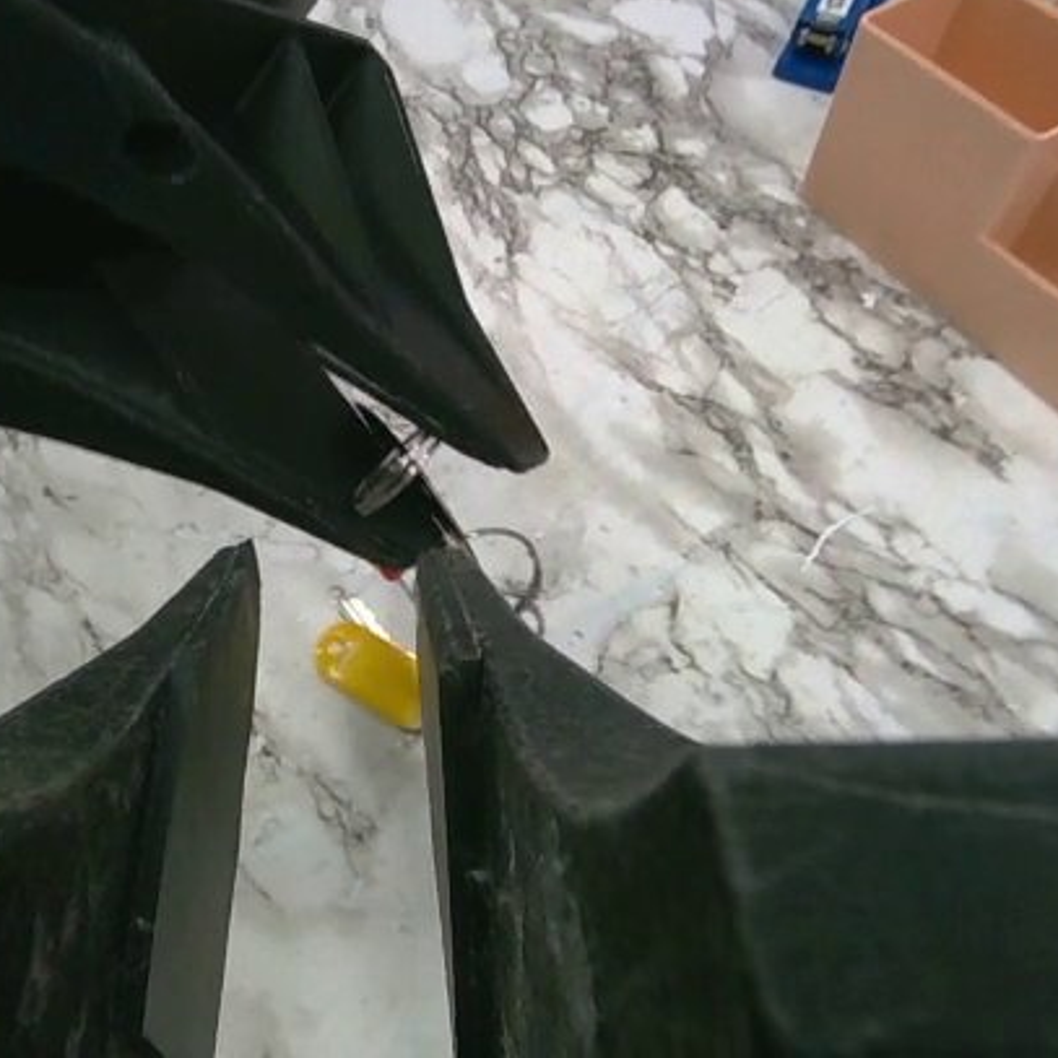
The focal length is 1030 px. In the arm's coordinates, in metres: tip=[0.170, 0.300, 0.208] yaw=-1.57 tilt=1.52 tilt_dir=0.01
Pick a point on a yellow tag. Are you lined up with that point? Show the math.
Yellow tag: pixel (360, 661)
Going straight down, the gripper lands at: (386, 890)
Error right in the picture ≈ -0.007 m
Error up in the picture ≈ 0.068 m
Picture right, in the arm's axes = (cos(yaw), sin(yaw)) = (cos(-1.57), sin(-1.57)) = (0.001, -1.000)
Picture up, in the arm's axes = (-sin(yaw), cos(yaw)) = (1.000, 0.001)
Move = error right * picture right + error up * picture up = -0.007 * (0.001, -1.000) + 0.068 * (1.000, 0.001) = (0.068, 0.007) m
New position = tip + move = (0.170, 0.300) + (0.068, 0.007) = (0.238, 0.307) m
Distance to move = sqrt(0.068^2 + 0.007^2) = 0.068 m
Lined up (within 0.02 m)? 0.068 >= 0.02, so no
